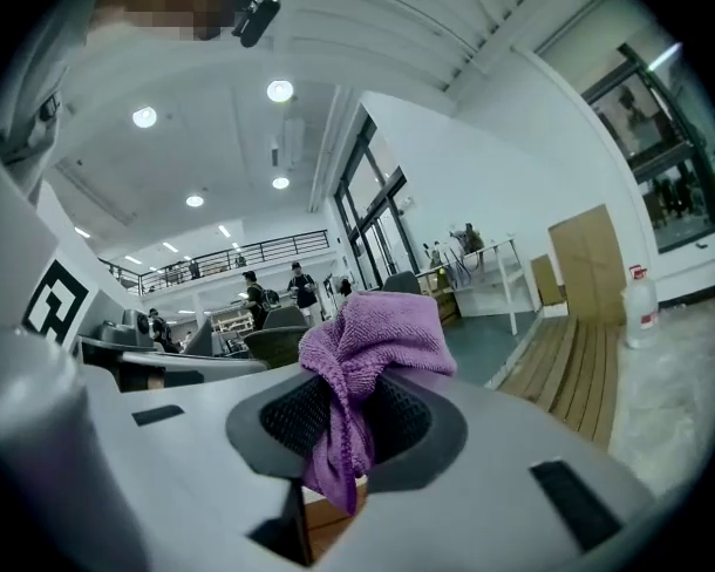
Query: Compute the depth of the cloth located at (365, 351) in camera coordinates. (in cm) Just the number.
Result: 9
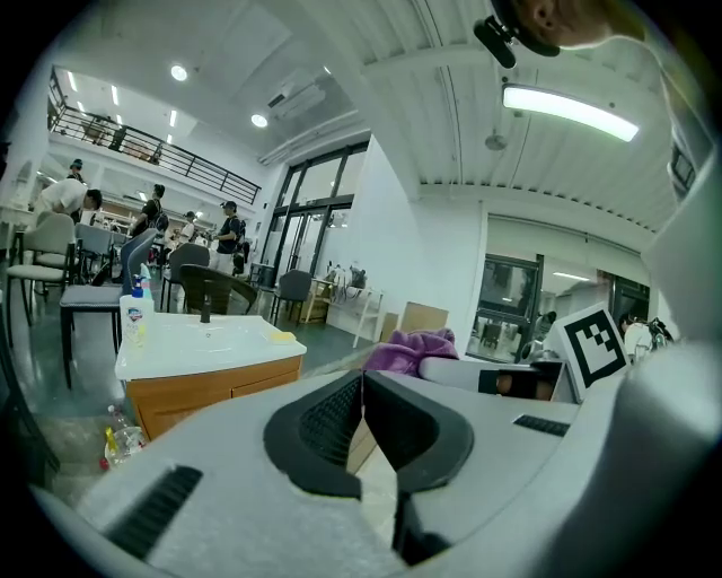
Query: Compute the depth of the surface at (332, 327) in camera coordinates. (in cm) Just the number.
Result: 283
